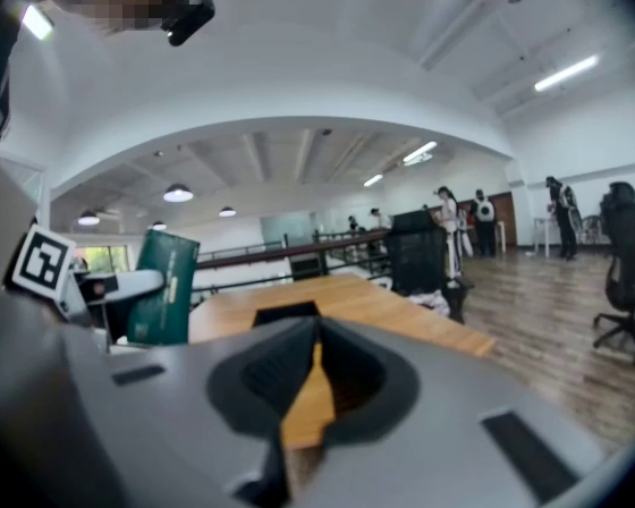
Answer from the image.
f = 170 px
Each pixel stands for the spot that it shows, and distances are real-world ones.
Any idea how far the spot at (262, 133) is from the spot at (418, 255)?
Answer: 4.14 meters.
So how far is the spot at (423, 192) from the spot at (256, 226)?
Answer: 5.85 meters.
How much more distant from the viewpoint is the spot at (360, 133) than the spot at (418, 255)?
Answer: 2.38 meters.
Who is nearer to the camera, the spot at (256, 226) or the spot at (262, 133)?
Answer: The spot at (262, 133).
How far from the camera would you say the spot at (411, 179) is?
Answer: 5.06 meters.
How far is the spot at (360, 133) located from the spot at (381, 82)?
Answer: 2.50 meters.
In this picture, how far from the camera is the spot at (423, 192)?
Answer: 4.74 meters.
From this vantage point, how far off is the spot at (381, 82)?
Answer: 1.34 meters.
